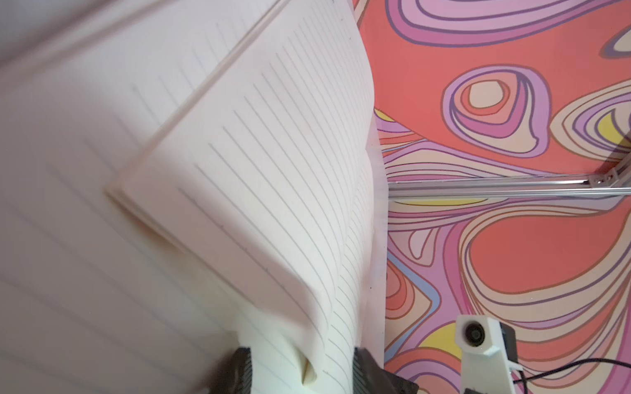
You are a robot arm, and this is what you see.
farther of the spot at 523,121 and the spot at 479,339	spot at 523,121
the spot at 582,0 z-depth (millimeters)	357
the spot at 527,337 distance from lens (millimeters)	547
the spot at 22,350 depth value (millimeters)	44
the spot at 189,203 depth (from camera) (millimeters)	72
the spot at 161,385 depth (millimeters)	68
